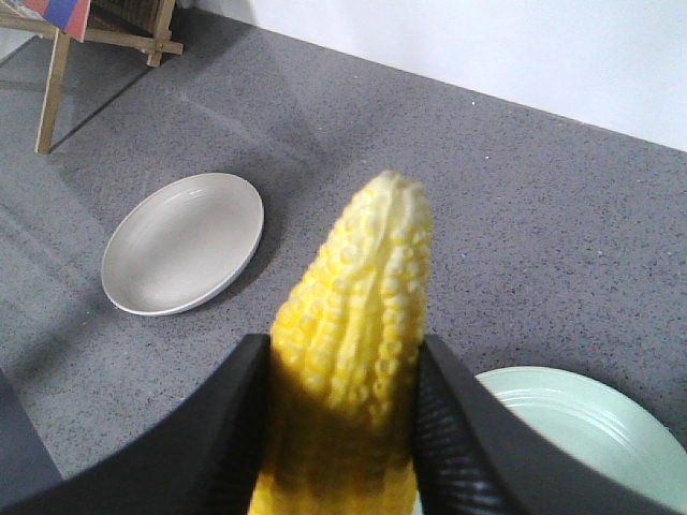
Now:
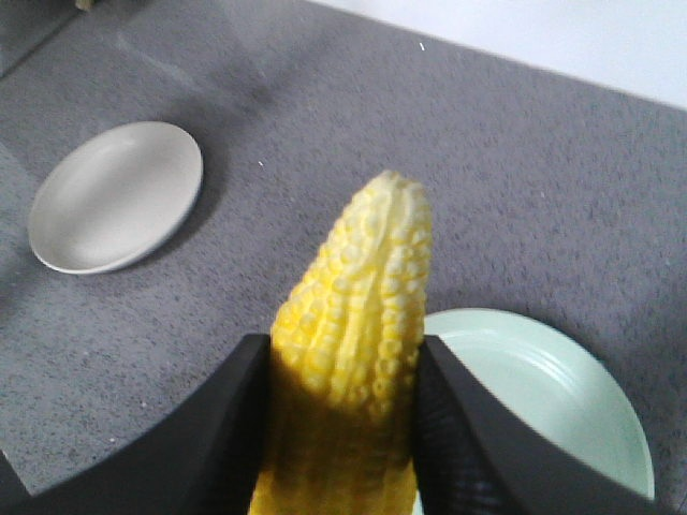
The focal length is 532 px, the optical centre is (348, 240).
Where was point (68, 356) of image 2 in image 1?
[133, 395]
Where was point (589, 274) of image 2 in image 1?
[650, 333]
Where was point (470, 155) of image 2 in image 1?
[524, 210]
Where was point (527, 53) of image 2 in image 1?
[580, 111]
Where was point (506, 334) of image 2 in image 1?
[566, 392]
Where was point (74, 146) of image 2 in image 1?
[143, 193]
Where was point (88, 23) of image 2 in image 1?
[157, 78]
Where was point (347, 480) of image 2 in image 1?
moved
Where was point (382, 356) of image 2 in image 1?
moved
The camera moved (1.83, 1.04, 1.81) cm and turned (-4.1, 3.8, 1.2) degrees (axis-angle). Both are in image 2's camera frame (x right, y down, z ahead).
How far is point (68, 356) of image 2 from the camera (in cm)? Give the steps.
Same point in image 1: (133, 395)
Lens distortion: small
Corrected for the turn = (133, 395) rotated by (4.1, -3.8, -1.2) degrees = (98, 363)
Shift in x = 98 - 68 = 30 px
Pixels from centre = 98 - 348 = -250 px
Depth = (focal length * move right - pixels from centre * move ahead) / shift = (532 * 1.83 - (-250) * 1.81) / 30 = (973.56 - (-452.5)) / 30 = 1426.06 / 30 = 47.5 cm
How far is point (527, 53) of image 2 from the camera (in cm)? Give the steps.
Same point in image 1: (580, 111)
Lens distortion: small
Corrected for the turn = (580, 111) rotated by (4.1, -3.8, -1.2) degrees = (540, 69)
Shift in y = 69 - 53 = 16 px
Pixels from centre = 69 - 240 = -171 px
Depth = (focal length * move down - pixels from centre * move ahead) / shift = (532 * 1.04 - (-171) * 1.81) / 16 = (553.28 - (-309.51)) / 16 = 862.79 / 16 = 53.9 cm
